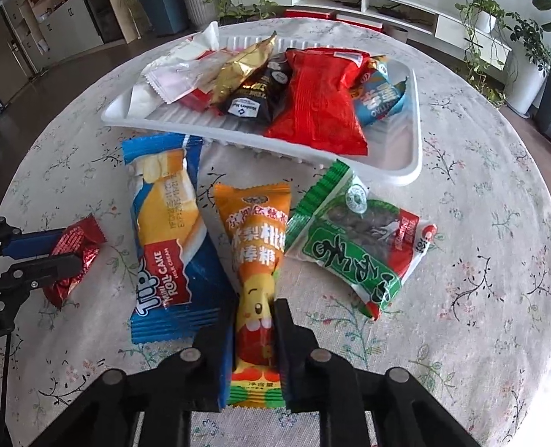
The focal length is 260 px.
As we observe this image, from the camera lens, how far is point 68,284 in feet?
0.421

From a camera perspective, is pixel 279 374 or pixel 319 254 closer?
pixel 279 374

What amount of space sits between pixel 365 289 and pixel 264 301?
0.052m

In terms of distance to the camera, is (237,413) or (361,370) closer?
(361,370)

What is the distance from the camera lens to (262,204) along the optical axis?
0.406 ft

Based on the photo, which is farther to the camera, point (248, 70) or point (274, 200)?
point (248, 70)

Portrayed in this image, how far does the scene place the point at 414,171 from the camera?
132 millimetres

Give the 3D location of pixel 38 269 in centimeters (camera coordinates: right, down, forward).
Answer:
(-14.9, 2.6, 11.1)

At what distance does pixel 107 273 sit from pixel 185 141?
10.5 centimetres

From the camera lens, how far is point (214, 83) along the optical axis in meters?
0.203

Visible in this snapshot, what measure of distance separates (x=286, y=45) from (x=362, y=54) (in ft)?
0.367

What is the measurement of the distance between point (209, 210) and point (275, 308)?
0.086m

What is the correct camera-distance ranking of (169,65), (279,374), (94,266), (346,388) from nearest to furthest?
(346,388) → (279,374) → (94,266) → (169,65)

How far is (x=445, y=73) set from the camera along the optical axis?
27.5 centimetres

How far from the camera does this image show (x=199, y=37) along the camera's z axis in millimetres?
247

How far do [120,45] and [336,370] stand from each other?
3345 millimetres

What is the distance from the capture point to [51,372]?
10.1 centimetres

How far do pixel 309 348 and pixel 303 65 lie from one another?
185 mm

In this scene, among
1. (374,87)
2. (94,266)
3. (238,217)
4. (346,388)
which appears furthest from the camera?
(374,87)

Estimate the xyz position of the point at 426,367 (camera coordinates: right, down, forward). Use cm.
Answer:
(8.2, 7.3, 10.4)

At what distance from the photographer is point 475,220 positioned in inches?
5.85

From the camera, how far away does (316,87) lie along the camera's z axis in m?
0.160

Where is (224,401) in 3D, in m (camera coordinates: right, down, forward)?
(-0.014, 0.052, 0.062)
